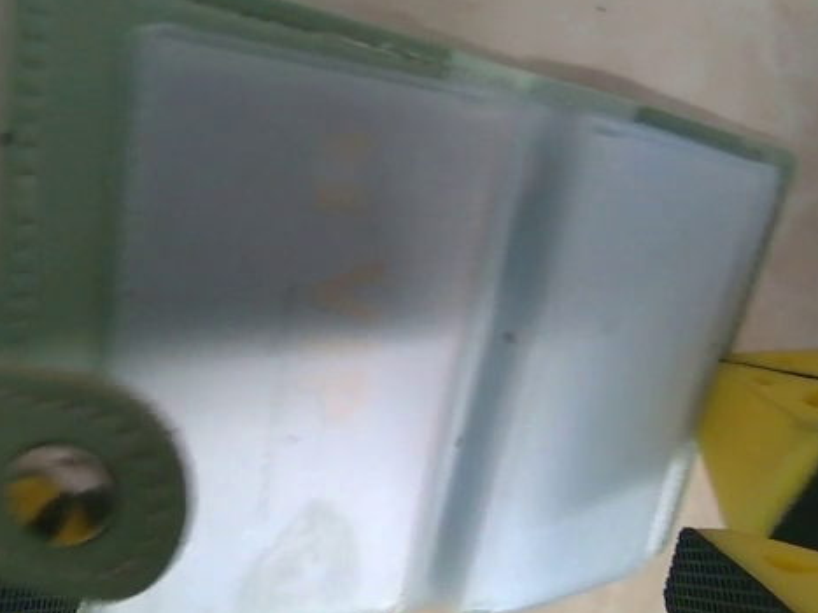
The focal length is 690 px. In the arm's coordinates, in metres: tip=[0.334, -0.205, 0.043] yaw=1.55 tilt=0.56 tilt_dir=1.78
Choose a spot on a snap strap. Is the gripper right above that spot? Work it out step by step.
Snap strap: at (32, 477)
Spot straight below the gripper: (306, 482)
Gap right in the picture ≈ -0.039 m
Gap up in the picture ≈ 0.028 m
Picture right, in the arm's axes = (cos(yaw), sin(yaw)) = (cos(1.55), sin(1.55)) = (0.021, 1.000)
Picture up, in the arm's axes = (-sin(yaw), cos(yaw)) = (-1.000, 0.021)
Move = gap right × picture right + gap up × picture up = -0.039 × (0.021, 1.000) + 0.028 × (-1.000, 0.021) = (-0.029, -0.038) m
Target = tip + move = (0.334, -0.205) + (-0.029, -0.038) = (0.305, -0.243) m
Length of the move = √((-0.029)² + (-0.038)²) = 0.048 m
Lined up (within 0.02 m)? 0.048 ≥ 0.02, so no
